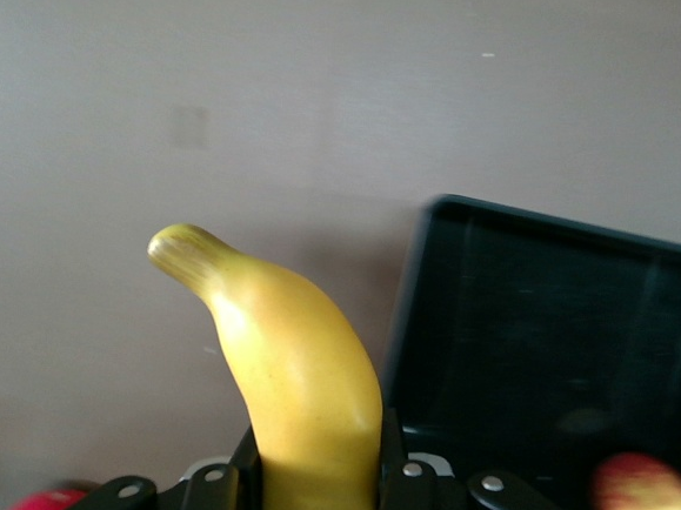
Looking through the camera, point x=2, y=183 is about thirty-five centimetres away.
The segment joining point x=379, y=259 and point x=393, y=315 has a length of five centimetres.
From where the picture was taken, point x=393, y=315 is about thirty-five centimetres away.
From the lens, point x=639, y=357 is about thirty-four centimetres away.
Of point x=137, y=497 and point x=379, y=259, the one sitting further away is point x=379, y=259.
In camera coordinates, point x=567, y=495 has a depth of thirty-six centimetres.
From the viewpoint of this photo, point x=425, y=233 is thirty-four centimetres away.
